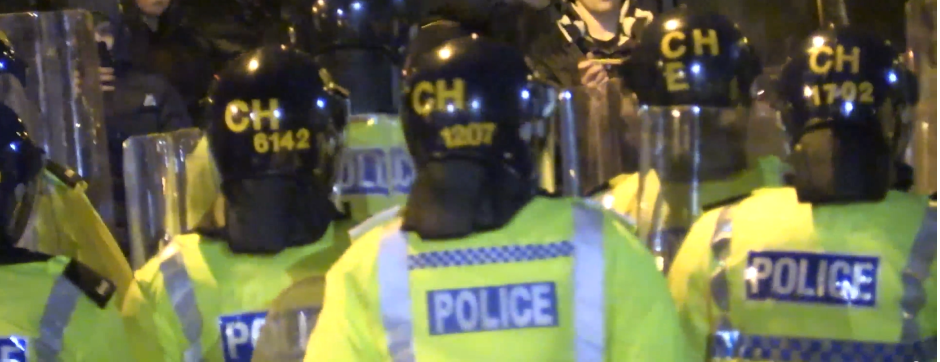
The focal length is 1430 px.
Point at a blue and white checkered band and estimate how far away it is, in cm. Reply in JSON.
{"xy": [489, 256], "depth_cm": 261.3}
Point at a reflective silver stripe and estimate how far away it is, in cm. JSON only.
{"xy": [720, 285], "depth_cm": 294.1}
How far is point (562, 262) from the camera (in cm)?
260.5
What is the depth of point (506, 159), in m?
2.636
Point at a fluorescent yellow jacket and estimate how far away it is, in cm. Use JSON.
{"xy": [708, 190], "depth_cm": 344.2}
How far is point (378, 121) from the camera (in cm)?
353.2
